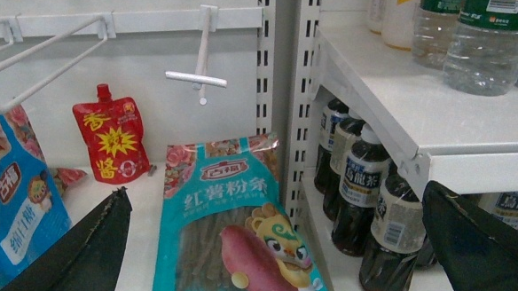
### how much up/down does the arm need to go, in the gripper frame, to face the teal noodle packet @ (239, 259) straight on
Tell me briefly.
Just 268 mm down.

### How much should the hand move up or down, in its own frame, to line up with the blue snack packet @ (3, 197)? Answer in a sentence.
The gripper should go 159 mm down.

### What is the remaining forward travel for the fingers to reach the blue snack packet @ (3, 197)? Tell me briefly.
Still 180 mm.

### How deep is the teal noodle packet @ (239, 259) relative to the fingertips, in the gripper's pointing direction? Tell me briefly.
Close to 196 mm.

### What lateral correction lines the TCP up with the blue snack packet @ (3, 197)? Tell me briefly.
Best guess: 233 mm to the left.

